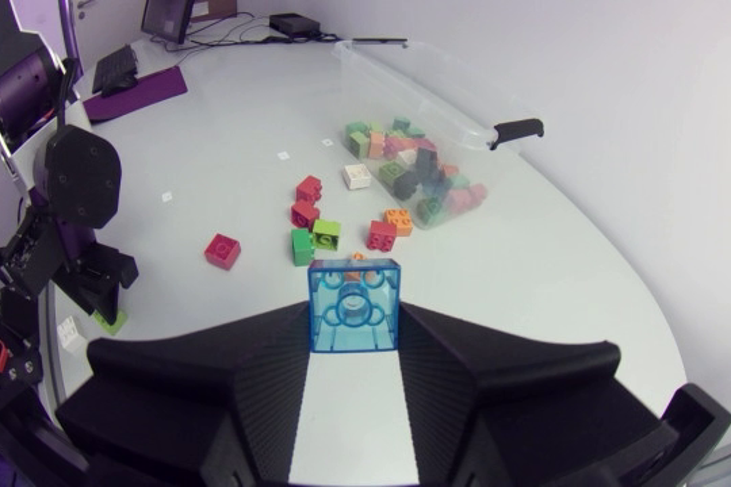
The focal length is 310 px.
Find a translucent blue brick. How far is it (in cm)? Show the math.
Location: (359, 305)
Edges: (353, 260), (356, 352)
Size in pixels = √((356 - 353)² + (352 - 260)²) = 92 px
Physical size ≈ 3.2 cm
Distance from the camera = focal length × physical size / size in pixels = 310 × 3.2 / 92 = 10.8 cm
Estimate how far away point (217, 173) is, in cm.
43.9
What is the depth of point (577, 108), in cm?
45.9
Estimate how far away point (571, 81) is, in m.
0.44
